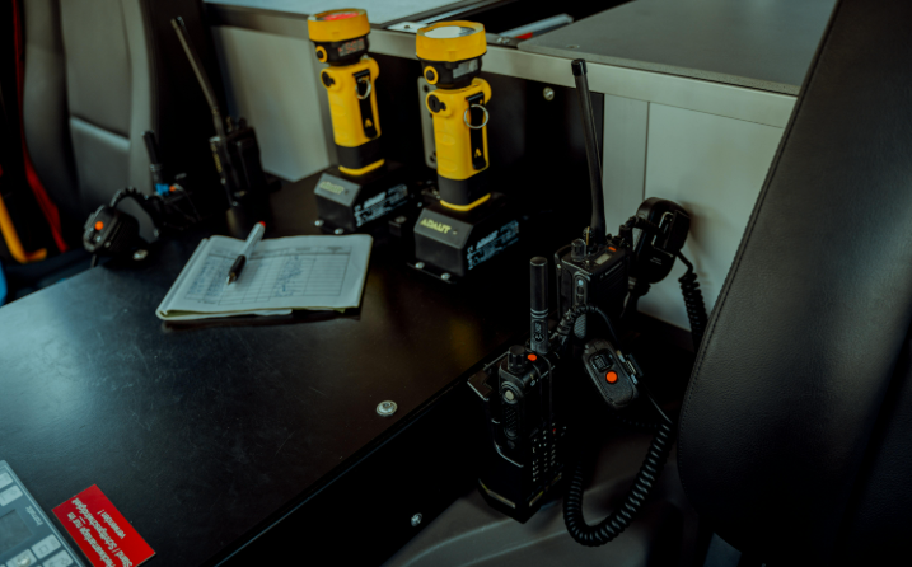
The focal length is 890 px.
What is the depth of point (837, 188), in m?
0.550
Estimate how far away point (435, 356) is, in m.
0.799
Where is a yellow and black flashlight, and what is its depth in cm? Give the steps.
Pixel: (457, 109)
Endpoints: (450, 22), (466, 210)
Apparent span = √((466 − 450)² + (210 − 22)²) = 189 px
Real span ≈ 17.6 cm
Depth = focal length × real span ÷ apparent span = 890 × 17.6 ÷ 189 = 82.9 cm
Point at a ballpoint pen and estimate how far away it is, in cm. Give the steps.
Pixel: (246, 251)
Endpoints: (228, 282), (263, 223)
Apparent span = √((263 − 228)² + (282 − 223)²) = 69 px
Real span ≈ 7.5 cm
Depth = focal length × real span ÷ apparent span = 890 × 7.5 ÷ 69 = 96.7 cm
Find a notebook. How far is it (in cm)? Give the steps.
Pixel: (270, 277)
Endpoints: (165, 295), (366, 262)
Apparent span = √((366 − 165)² + (295 − 262)²) = 204 px
Real span ≈ 20.9 cm
Depth = focal length × real span ÷ apparent span = 890 × 20.9 ÷ 204 = 91.2 cm
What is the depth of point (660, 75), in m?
0.791
